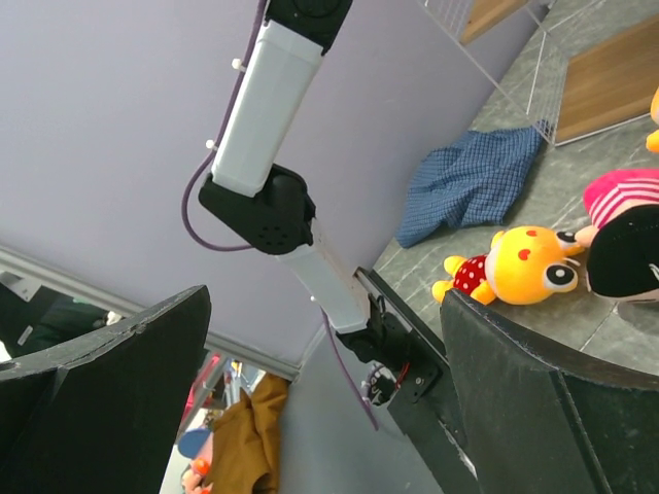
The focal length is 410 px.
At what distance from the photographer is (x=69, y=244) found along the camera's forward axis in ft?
2.53

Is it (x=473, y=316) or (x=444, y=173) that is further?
(x=444, y=173)

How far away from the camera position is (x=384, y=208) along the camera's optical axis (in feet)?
3.08

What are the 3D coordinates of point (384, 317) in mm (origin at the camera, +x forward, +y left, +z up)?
(777, -90, -139)

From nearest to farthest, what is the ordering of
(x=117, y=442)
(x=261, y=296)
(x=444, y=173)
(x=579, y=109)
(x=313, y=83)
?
(x=117, y=442)
(x=579, y=109)
(x=444, y=173)
(x=313, y=83)
(x=261, y=296)

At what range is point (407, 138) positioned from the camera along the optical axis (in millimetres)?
900

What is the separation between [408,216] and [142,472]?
0.76 m

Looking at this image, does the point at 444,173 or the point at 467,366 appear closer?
the point at 467,366

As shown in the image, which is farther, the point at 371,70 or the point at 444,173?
the point at 371,70

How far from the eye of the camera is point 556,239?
51.8cm

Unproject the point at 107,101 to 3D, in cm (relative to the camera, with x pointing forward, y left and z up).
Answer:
(71.6, 41.0, 25.7)

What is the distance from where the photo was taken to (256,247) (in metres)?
0.48

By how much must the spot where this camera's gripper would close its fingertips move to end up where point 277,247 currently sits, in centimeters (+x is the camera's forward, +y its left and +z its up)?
(32.7, 6.5, 1.6)

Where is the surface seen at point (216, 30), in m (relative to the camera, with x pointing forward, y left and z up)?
(0.730, 0.219, 0.391)

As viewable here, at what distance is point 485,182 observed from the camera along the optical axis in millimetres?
671

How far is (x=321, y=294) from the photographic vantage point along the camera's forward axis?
571 millimetres

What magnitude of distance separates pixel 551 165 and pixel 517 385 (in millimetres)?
662

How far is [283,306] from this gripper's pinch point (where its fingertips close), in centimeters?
81.4

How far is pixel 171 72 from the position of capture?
28.77 inches

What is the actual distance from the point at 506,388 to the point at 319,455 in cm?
77.7

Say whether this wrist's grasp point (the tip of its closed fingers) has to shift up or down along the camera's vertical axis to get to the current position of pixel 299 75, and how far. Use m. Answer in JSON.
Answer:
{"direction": "up", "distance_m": 0.164}

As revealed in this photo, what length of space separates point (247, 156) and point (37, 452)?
1.190 ft

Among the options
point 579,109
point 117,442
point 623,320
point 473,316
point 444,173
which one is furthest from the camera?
point 444,173

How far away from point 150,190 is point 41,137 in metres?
0.20

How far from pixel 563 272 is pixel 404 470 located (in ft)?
1.19

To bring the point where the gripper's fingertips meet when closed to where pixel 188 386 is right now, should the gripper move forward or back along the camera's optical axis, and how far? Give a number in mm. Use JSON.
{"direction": "back", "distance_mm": 19}

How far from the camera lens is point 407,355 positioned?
68.6cm
